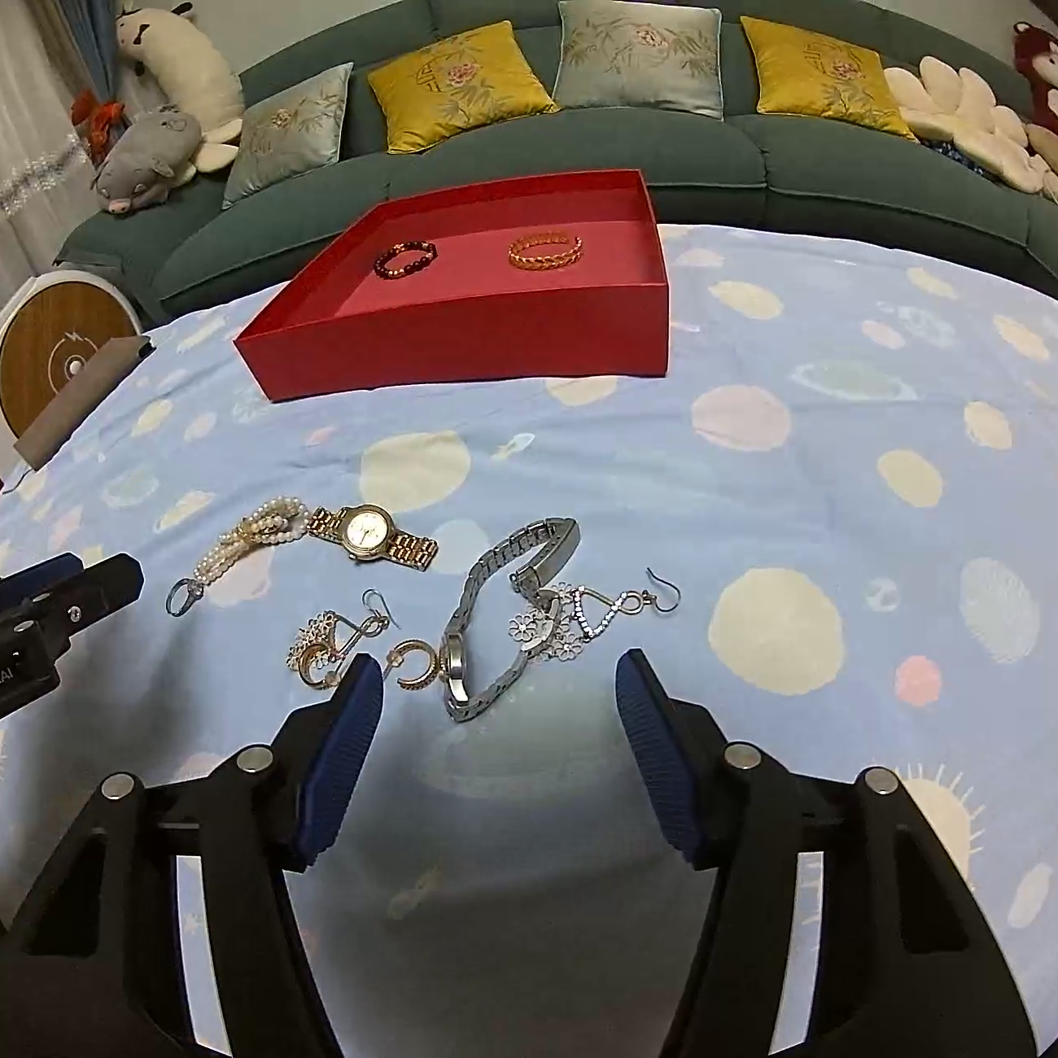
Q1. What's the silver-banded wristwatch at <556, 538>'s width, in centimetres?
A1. 3 centimetres

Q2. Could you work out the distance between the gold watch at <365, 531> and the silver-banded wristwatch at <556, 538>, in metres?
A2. 0.08 metres

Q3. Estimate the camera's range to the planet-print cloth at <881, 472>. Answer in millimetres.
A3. 165 millimetres

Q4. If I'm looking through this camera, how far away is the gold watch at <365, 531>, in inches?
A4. 8 inches

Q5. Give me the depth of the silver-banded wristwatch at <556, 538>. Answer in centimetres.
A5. 17 centimetres

